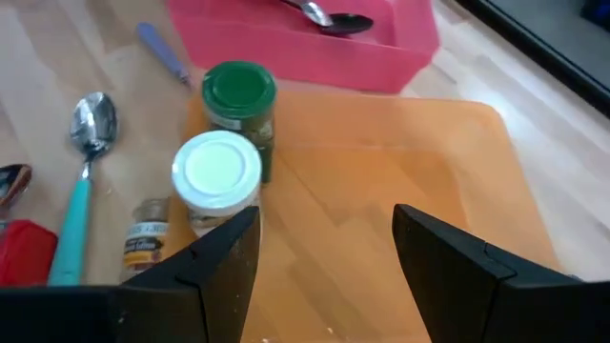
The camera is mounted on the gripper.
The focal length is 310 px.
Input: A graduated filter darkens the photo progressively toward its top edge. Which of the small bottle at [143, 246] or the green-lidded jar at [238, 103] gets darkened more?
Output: the green-lidded jar
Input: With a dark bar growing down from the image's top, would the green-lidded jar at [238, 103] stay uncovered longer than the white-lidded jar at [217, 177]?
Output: no
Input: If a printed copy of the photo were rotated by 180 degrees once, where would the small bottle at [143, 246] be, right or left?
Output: right
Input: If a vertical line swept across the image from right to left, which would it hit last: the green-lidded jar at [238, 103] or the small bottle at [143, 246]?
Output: the small bottle
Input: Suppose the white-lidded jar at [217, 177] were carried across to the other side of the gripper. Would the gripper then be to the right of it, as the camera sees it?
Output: no
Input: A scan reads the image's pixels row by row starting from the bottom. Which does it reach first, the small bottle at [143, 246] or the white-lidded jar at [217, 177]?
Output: the small bottle
